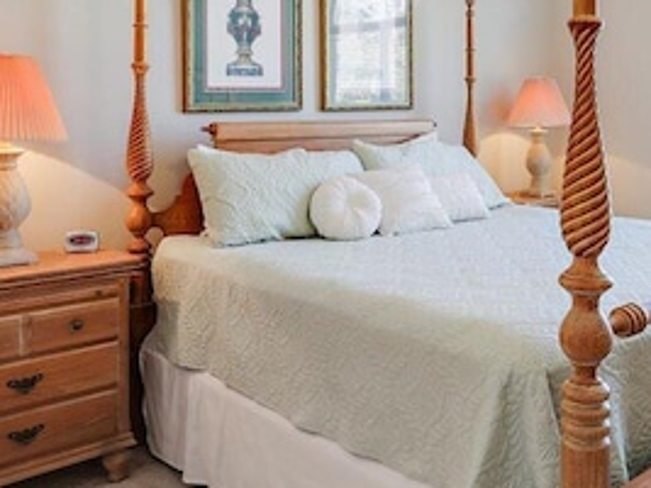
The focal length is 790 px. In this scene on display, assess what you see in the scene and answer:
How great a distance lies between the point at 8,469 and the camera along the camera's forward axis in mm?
2719

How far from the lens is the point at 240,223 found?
9.71 feet

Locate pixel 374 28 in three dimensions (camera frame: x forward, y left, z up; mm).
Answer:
(3912, -249, 1096)

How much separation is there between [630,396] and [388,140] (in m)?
2.39

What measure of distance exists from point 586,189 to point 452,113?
3.03 meters

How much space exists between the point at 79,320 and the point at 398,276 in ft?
3.69

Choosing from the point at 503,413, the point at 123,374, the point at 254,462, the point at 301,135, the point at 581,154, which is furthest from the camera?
the point at 301,135

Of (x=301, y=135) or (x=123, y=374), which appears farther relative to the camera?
(x=301, y=135)

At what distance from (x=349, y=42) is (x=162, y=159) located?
3.59 ft

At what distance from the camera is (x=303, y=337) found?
7.38 feet

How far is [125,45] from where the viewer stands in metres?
3.24

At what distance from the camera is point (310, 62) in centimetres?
375

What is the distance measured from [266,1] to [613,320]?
2.55m

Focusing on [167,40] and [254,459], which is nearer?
[254,459]

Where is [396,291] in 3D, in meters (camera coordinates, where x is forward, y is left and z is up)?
(2.10, -0.19, -0.12)

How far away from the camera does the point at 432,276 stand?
90.2 inches

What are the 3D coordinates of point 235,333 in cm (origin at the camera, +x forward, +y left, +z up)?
(256, 26, -26)

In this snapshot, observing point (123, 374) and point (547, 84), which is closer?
point (123, 374)

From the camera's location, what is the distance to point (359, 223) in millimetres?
3002

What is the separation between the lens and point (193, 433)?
9.19 ft

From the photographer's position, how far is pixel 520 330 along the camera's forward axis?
170 centimetres

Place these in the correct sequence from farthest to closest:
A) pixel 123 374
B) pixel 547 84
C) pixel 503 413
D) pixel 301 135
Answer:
pixel 547 84 → pixel 301 135 → pixel 123 374 → pixel 503 413

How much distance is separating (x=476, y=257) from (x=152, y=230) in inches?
57.0
